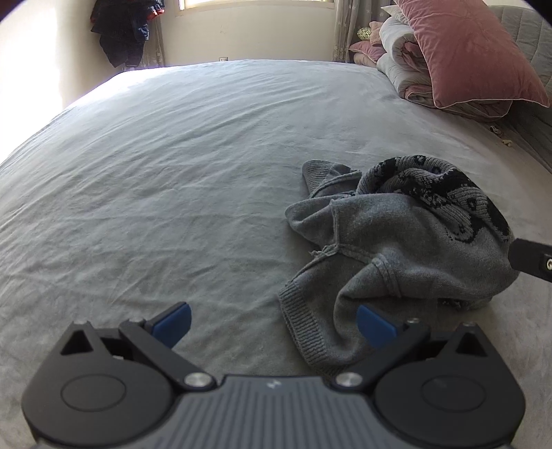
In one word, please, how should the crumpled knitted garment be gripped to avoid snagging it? Gently
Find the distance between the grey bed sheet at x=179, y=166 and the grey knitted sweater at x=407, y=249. 0.338 m
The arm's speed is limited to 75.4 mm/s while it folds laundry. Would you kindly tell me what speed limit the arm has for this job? The arm's speed limit is 75.4 mm/s.
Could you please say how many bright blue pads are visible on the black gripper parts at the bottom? There are two bright blue pads.
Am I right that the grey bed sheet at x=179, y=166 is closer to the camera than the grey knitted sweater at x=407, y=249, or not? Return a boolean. false
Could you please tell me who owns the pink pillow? Sorry, I can't tell.
